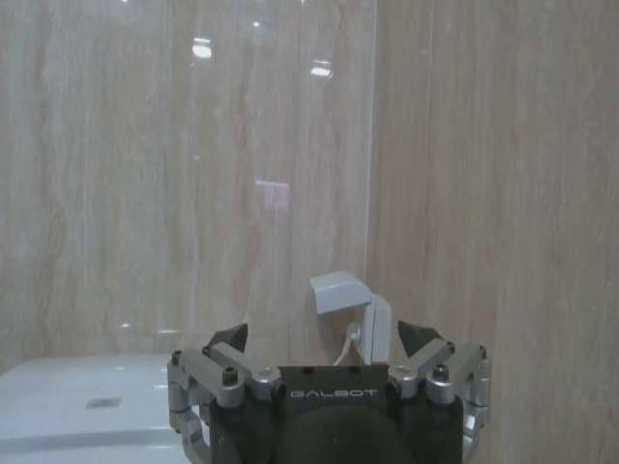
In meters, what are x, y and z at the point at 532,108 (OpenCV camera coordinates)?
(0.210, -0.092, 0.303)

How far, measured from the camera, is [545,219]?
0.925 ft

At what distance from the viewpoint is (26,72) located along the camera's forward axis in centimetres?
59.6

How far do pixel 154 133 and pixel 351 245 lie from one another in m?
0.45

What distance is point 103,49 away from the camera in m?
0.62

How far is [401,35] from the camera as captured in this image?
1.911 feet

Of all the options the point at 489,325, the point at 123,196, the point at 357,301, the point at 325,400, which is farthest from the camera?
the point at 123,196

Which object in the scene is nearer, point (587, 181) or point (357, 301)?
point (587, 181)

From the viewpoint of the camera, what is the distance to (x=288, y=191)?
2.263 ft

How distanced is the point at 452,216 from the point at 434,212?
4.0 centimetres

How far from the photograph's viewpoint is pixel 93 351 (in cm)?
63.4

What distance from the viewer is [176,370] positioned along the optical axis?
0.15 metres

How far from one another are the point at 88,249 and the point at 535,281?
0.74 metres

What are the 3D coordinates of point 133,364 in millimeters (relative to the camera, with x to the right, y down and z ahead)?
(-299, 160, 521)

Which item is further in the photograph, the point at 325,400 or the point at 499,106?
the point at 499,106

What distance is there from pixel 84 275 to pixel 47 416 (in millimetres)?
285

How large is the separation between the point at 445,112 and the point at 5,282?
811 mm

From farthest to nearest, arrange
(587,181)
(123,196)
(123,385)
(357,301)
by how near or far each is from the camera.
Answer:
(123,196) → (357,301) → (123,385) → (587,181)

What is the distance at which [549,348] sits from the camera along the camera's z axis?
27.0cm

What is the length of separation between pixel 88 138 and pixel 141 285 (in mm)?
240

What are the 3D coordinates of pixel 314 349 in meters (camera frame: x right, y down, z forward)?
(0.002, 0.188, 0.703)

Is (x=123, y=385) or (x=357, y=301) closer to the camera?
(x=123, y=385)

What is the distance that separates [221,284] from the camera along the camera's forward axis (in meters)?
0.68
